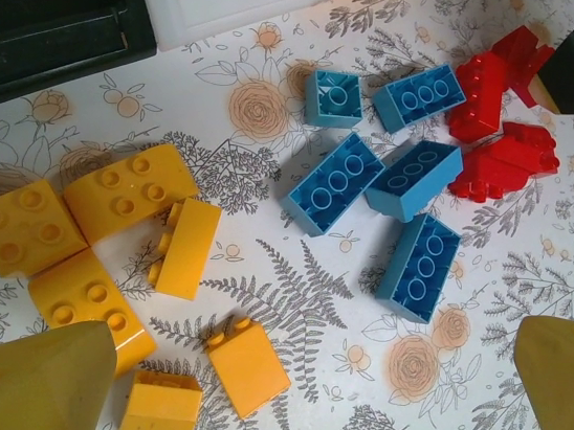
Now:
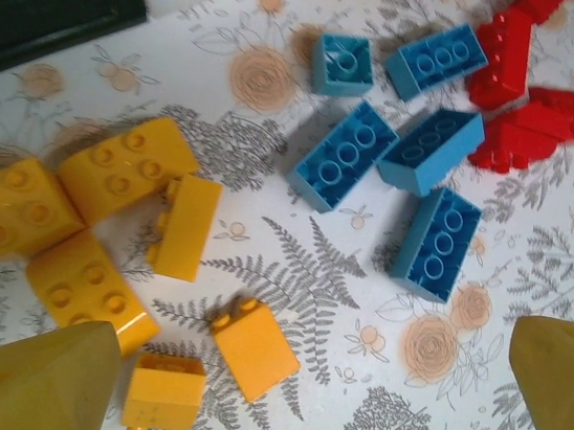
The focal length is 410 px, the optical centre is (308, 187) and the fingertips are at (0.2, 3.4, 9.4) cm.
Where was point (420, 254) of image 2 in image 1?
[404, 277]
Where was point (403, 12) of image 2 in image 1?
[389, 51]
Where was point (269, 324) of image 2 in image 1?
[262, 343]
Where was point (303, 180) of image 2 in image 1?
[296, 205]
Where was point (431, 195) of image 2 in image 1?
[414, 221]
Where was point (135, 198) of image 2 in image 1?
[138, 219]
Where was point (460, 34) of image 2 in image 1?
[441, 73]
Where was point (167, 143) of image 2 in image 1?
[169, 168]
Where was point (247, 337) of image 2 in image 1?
[240, 355]
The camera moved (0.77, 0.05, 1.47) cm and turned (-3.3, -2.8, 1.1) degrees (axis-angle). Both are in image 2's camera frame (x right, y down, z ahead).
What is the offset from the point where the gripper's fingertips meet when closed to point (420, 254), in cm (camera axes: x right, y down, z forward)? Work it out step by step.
In image 1: (404, 277)
Lens distortion: small
With the camera's turn undone = (404, 277) rotated by (3.3, 2.8, -1.1) degrees = (426, 251)
Parallax in x = 426 − 420 = 6 px, too small to triangulate
Depth by eye ≈ 24.2 cm
Right of the camera = (x − centre x) × depth / focal length = (420 − 308) × 24.2 / 410 = 6.6 cm
Down from the camera = (y − centre y) × depth / focal length = (254 − 187) × 24.2 / 410 = 4.0 cm
Offset = (right, down, depth) − fingertips = (6.6, 4.0, 24.2) − (0.2, 3.4, 9.4) = (6.4, 0.6, 14.8) cm
Would closing now pinch that exact spot? no
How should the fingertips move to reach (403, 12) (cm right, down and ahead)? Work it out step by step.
In image 1: (389, 51)
Lens distortion: small
With the camera's turn undone = (389, 51) rotated by (3.3, 2.8, -1.1) degrees = (409, 21)
Parallax in y = 21 − 12 = 9 px, too small to triangulate
Depth by eye ≈ 29.0 cm
Right of the camera ≈ 6.8 cm
Down from the camera ≈ -12.6 cm
Offset = (right, down, depth) − fingertips = (6.8, -12.6, 29.0) − (0.2, 3.4, 9.4) = (6.6, -16.0, 19.6) cm
Would closing now pinch that exact spot? no
